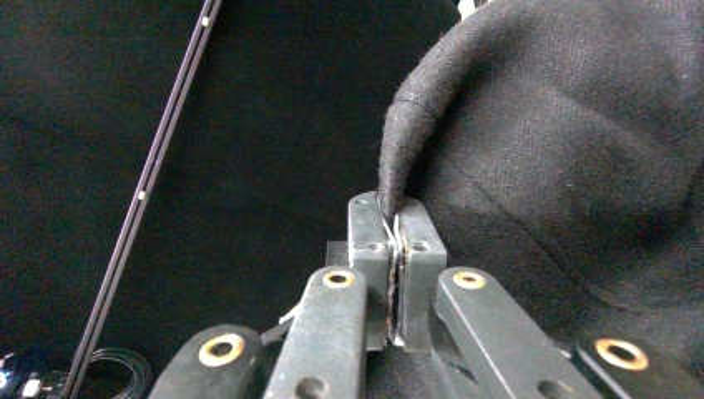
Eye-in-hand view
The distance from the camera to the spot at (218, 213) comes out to 1167 mm.
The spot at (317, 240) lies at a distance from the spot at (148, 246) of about 546 mm.
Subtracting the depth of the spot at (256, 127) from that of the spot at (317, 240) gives 175 mm.
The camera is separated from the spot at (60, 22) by 904 mm.
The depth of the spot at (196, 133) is 1084 mm.
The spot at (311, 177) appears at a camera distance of 1244 mm.
